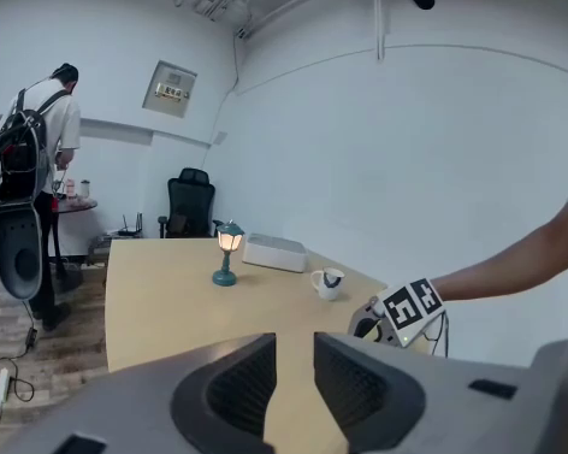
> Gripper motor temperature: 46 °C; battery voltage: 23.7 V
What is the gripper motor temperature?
46 °C
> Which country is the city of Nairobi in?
Kenya
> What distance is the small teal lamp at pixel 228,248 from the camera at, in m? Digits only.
0.498
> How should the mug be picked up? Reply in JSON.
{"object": "mug", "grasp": "by the handle or around the body", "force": "gentle", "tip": "keep it upright in case it holds liquid"}
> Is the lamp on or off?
The lamp appears to be on, with a warm glow.
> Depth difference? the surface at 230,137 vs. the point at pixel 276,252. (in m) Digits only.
1.207
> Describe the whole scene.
A light wooden table in a white-walled room holds a lantern-style lamp, a flat whitish box-like object and a mug. An arm reaches in from the right near a device with black-and-white square markers. On the left, a person wearing a backpack stands facing away, and a dark office chair sits behind the table.
